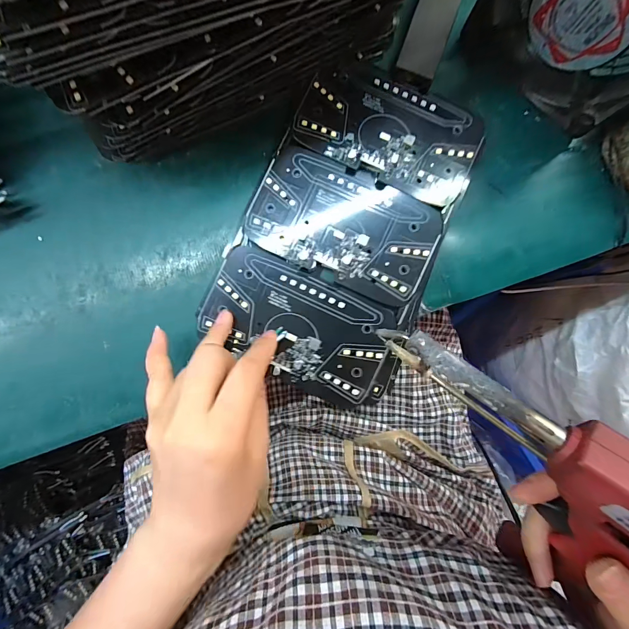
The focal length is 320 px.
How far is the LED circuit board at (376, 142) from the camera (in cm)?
23.6
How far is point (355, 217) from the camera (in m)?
0.229
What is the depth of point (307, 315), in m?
0.229
